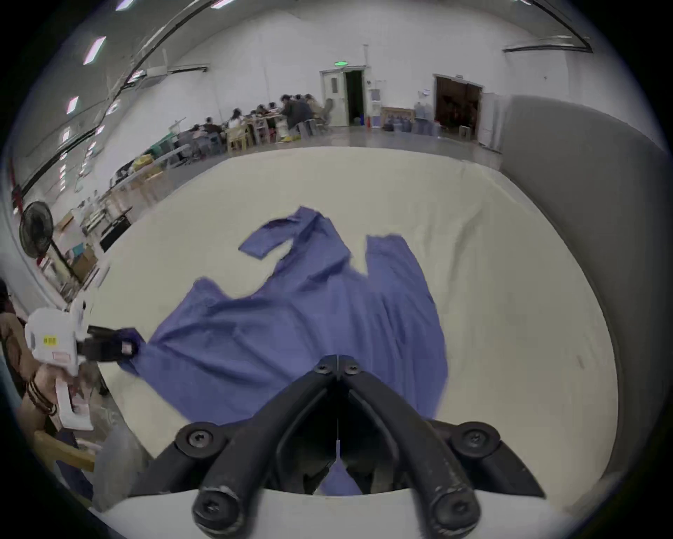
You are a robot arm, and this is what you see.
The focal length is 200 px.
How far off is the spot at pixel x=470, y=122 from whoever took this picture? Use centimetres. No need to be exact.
I'd say 459 centimetres.
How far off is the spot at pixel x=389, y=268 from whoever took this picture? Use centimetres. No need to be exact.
I'd say 35 centimetres.
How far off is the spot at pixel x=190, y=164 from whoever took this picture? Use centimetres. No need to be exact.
I'd say 498 centimetres.
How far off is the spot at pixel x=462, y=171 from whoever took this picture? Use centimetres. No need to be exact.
I'd say 76 centimetres.
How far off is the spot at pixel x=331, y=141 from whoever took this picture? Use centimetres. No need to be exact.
I'd say 401 centimetres.
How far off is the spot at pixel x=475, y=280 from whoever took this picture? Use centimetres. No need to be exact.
I'd say 32 centimetres.
